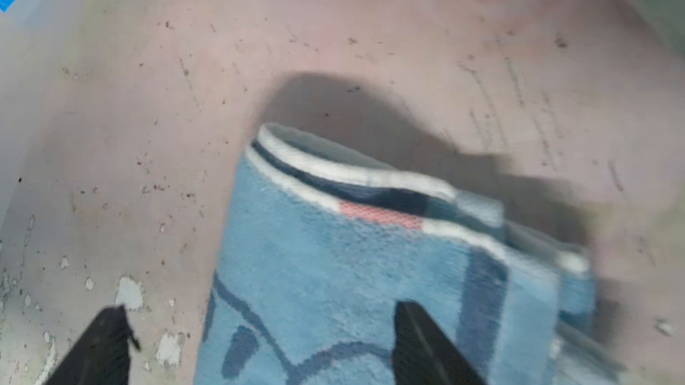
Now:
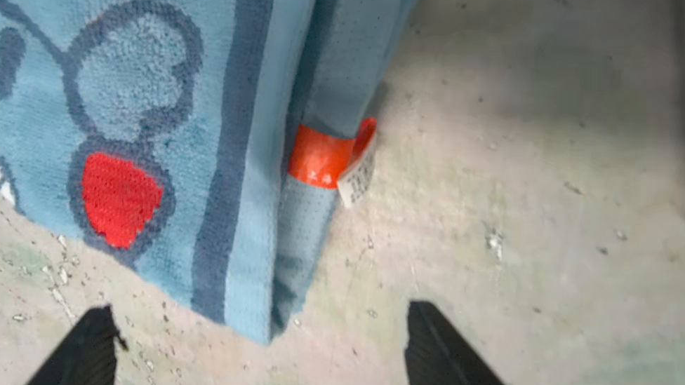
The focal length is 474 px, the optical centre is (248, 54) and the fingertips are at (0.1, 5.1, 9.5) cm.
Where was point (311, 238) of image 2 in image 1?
out of view
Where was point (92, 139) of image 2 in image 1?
out of view
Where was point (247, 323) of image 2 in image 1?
out of view
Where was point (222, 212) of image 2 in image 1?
out of view
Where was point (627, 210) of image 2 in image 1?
out of view
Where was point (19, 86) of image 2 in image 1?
[245, 373]
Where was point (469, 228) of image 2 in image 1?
out of view
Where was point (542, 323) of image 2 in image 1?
out of view
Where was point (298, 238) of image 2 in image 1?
out of view
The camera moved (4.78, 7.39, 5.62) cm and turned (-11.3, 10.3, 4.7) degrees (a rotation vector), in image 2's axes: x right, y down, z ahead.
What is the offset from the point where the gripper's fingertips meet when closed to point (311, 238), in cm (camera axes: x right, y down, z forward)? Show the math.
Match in image 1: out of view, so can't triangulate
Depth by eye ≈ 14.0 cm
Right of the camera ≈ 1.9 cm
Down from the camera ≈ 5.0 cm
Offset = (right, down, depth) - fingertips = (1.9, 5.0, 14.0) - (0.1, 5.1, 9.5) = (1.8, -0.1, 4.5) cm
Is that point where the fingertips would close? no
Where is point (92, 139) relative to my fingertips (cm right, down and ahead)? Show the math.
Match in image 1: out of view, so can't triangulate
Depth by eye ≈ 14.9 cm
Right of the camera ≈ -4.9 cm
Down from the camera ≈ 2.5 cm
Offset = (right, down, depth) - fingertips = (-4.9, 2.5, 14.9) - (0.1, 5.1, 9.5) = (-5.0, -2.6, 5.4) cm
Is that point where the fingertips would close? no
